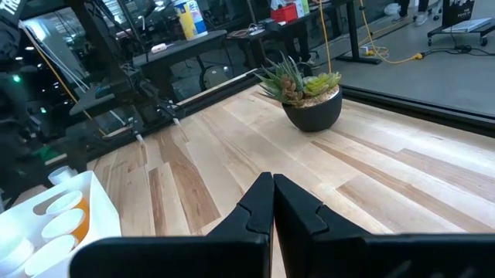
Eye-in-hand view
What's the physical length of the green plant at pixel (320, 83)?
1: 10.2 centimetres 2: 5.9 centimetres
2: 5.9 centimetres
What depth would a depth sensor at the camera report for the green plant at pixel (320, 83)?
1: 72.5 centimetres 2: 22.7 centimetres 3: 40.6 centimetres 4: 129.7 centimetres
3: 40.6 centimetres
